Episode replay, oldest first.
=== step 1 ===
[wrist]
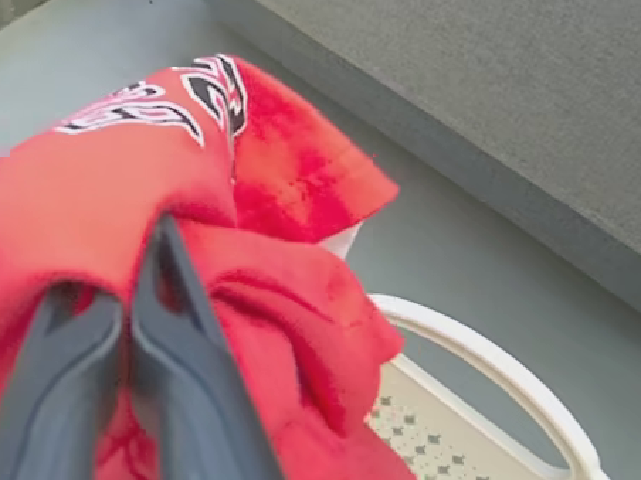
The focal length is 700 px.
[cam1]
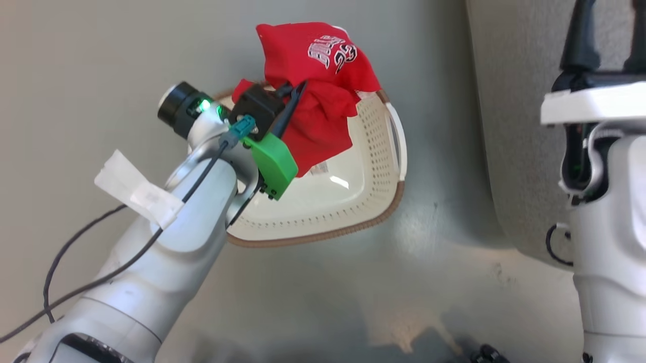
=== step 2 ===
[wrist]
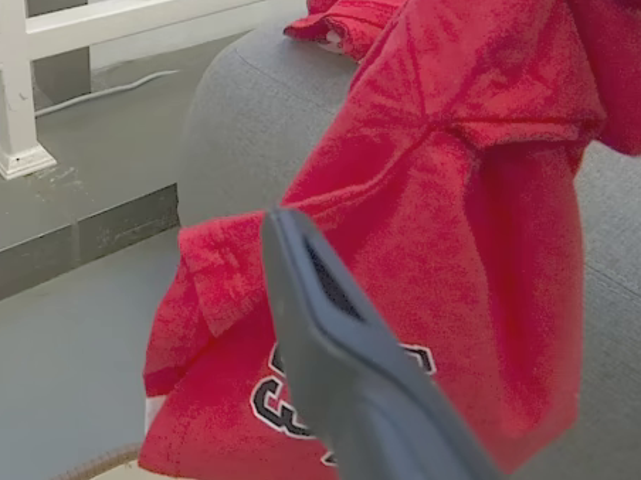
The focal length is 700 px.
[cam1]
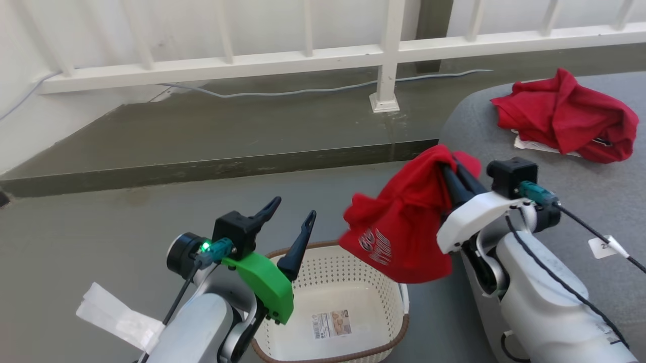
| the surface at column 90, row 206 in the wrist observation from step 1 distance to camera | 8.6cm. |
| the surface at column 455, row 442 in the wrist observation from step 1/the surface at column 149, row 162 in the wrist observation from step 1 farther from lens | The surface at column 455, row 442 in the wrist observation from step 1. |
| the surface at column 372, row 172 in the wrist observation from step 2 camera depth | 21.0cm. |
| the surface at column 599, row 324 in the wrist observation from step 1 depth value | 51.3cm. |
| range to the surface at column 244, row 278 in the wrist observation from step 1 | 10.5cm. |
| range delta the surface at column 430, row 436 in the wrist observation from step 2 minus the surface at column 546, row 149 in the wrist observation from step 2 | -14.5cm. |
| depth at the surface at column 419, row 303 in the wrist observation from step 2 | 22.0cm. |
